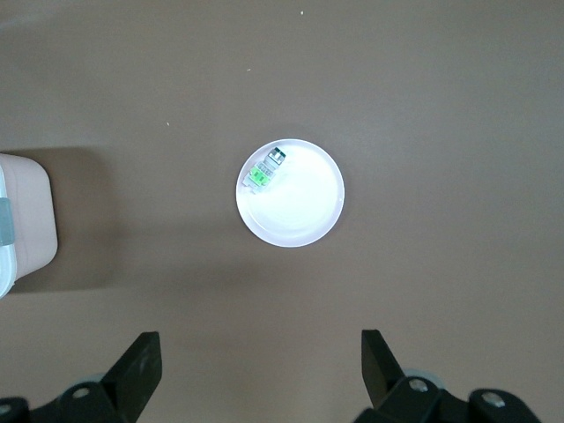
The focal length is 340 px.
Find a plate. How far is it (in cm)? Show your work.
Location: (298, 207)
Endpoints: (236, 193), (344, 193)
Apparent size = 344 - 236 = 108 px
True size ≈ 18.4 cm
Depth = focal length * true size / apparent size = 340 * 18.4 / 108 = 57.9 cm
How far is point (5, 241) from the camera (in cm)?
45.9
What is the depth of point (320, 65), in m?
0.573
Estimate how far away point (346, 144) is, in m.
0.586
